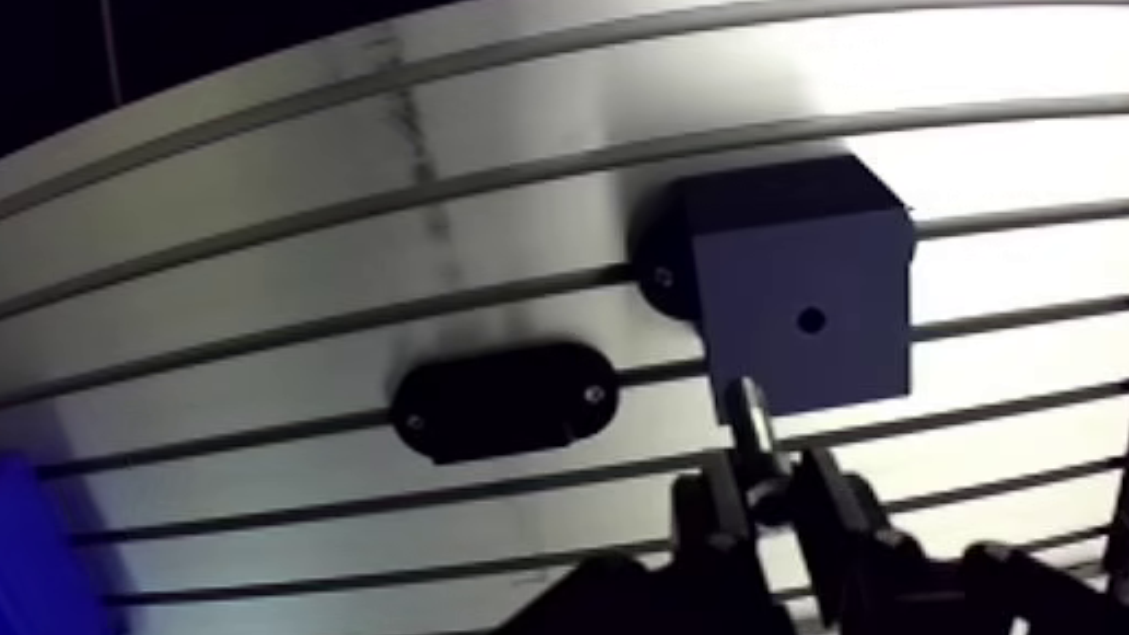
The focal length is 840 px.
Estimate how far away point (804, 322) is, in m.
0.29
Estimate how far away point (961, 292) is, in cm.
35.6
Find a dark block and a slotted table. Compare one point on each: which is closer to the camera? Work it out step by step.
Dark block: at (758, 287), depth ≈ 27.9 cm
Slotted table: at (353, 198), depth ≈ 33.1 cm
Comparison: 27.9 < 33.1
Closer to the camera: dark block
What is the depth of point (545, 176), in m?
0.33
